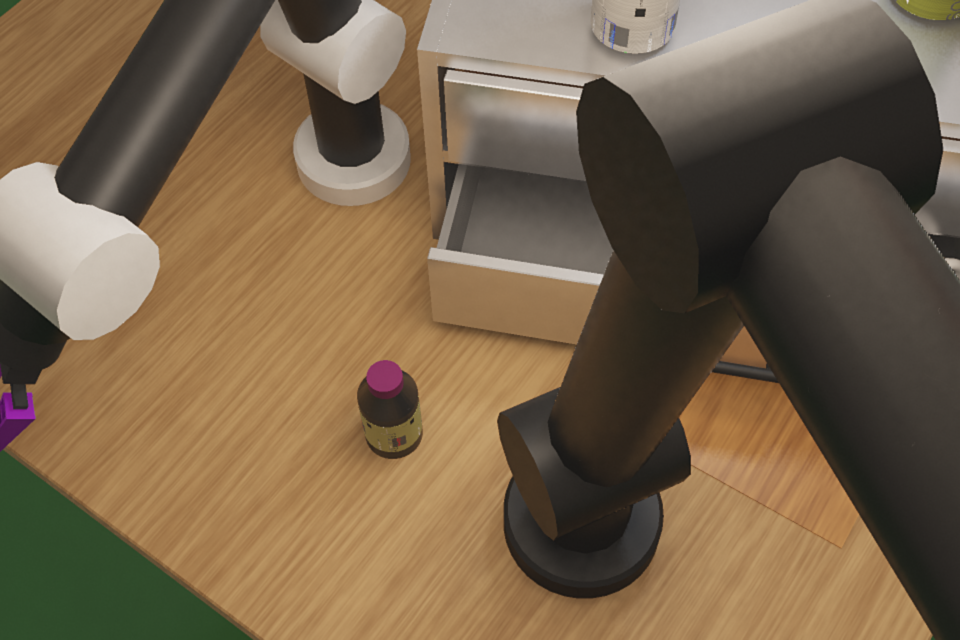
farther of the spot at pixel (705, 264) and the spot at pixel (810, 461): The spot at pixel (810, 461).
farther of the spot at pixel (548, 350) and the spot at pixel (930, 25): The spot at pixel (548, 350).
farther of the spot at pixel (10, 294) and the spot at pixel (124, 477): The spot at pixel (124, 477).
